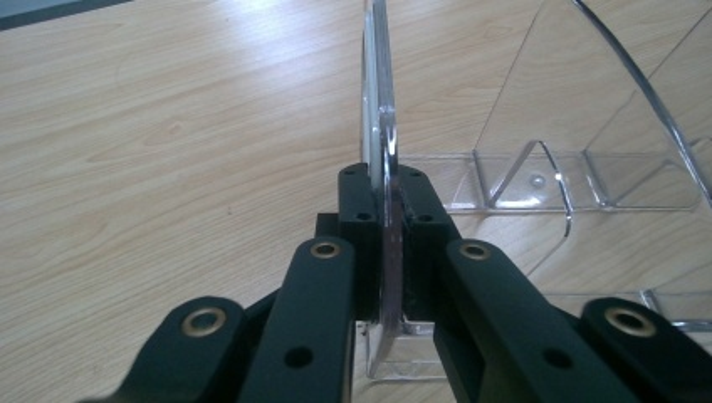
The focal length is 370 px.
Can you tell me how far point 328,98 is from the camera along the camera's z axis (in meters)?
0.288

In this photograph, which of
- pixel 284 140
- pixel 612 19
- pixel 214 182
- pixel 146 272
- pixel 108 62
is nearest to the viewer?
pixel 146 272

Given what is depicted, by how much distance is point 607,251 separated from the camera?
0.218m

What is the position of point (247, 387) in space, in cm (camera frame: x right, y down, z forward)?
(-1.4, 2.4, 4.7)

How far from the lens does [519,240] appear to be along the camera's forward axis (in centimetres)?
22.2

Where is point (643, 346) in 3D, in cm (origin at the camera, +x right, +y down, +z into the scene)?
(4.2, 2.1, 5.3)

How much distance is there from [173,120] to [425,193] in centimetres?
24.5

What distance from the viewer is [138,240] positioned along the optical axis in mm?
221

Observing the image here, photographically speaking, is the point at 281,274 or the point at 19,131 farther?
the point at 19,131

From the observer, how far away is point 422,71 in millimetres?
307

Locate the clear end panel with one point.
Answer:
(378,101)

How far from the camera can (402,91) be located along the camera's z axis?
0.961 ft

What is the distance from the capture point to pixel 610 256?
217 mm

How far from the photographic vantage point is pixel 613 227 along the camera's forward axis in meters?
0.227

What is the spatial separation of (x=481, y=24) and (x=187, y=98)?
0.272 metres

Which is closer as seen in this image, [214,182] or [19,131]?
[214,182]

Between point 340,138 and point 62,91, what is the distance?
0.231 meters

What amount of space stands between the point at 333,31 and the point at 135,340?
0.951 feet
